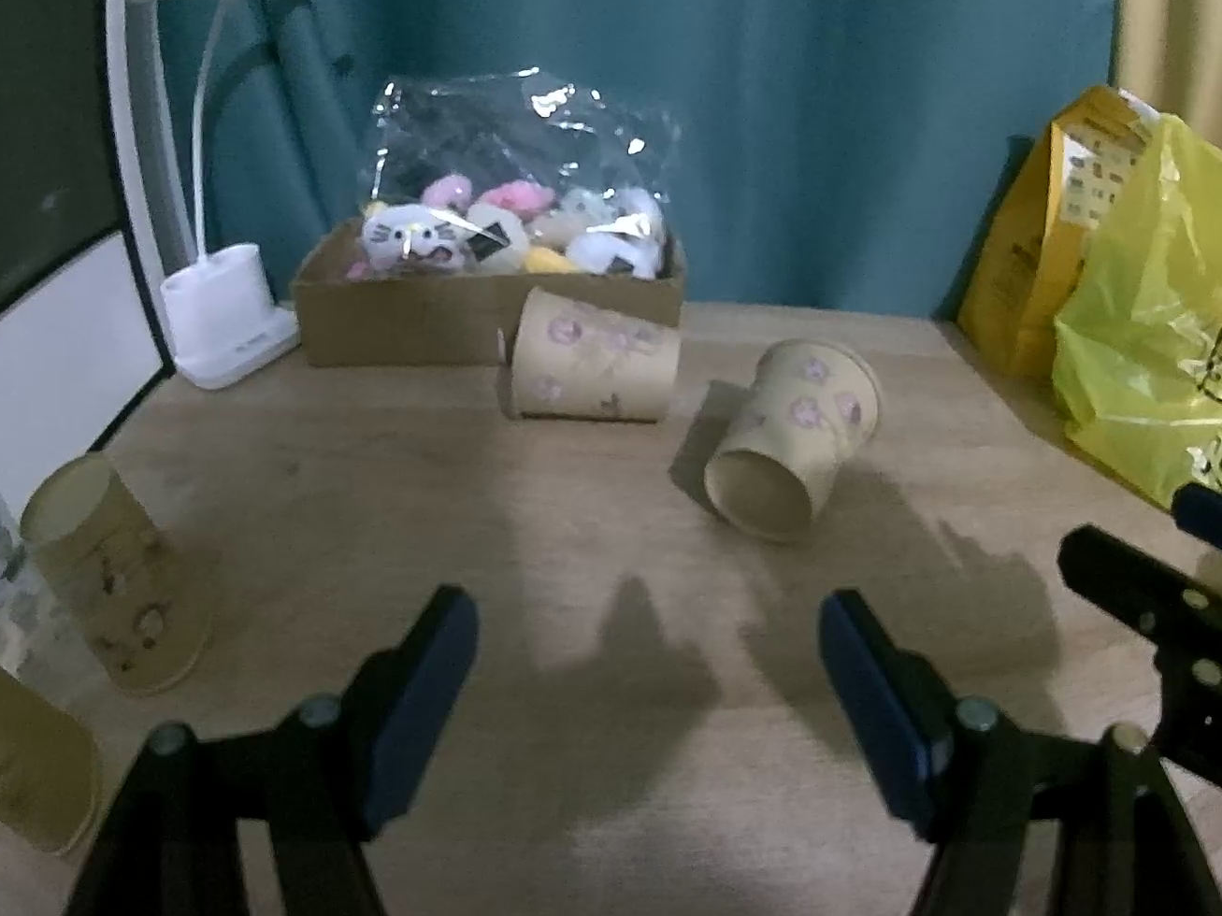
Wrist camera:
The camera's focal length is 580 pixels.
Query: Is the white lamp's center x pixel coordinate greater than the tan paper cup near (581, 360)'s?
Result: No.
Query: To move the white lamp onto the spot of the tan paper cup by the shortest path, which way does it go in the image, left or right?
Result: Right.
